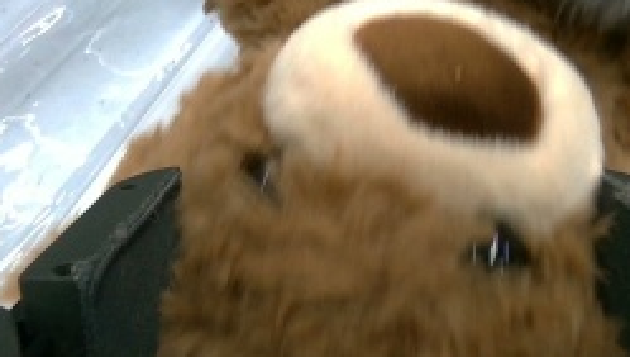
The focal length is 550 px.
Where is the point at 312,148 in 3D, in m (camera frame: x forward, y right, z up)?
(0.090, 0.000, 0.005)

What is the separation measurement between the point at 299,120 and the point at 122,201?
3.0 cm

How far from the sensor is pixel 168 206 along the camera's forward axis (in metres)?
0.088

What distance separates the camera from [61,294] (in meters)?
0.063

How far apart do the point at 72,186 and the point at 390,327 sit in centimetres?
19.6

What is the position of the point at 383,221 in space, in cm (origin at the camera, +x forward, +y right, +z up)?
(8.5, 1.1, -0.7)

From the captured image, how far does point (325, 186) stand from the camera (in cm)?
8.8

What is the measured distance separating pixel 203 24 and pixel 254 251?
231 mm

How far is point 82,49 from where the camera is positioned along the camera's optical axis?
29.0cm

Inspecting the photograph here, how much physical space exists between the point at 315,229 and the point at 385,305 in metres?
0.016

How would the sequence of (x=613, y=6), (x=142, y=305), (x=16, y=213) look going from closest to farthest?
(x=142, y=305) → (x=613, y=6) → (x=16, y=213)

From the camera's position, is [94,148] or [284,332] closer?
[284,332]

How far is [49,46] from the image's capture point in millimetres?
293

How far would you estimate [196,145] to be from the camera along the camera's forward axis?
0.331 feet

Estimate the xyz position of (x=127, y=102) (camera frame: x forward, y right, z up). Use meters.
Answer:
(0.265, -0.089, 0.036)

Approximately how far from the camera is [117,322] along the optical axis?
0.233ft

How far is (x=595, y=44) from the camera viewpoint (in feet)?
0.461

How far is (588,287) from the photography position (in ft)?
0.284

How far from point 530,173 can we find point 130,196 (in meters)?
0.062

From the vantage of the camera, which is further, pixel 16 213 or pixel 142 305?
pixel 16 213

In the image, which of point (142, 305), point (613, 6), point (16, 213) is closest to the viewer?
point (142, 305)
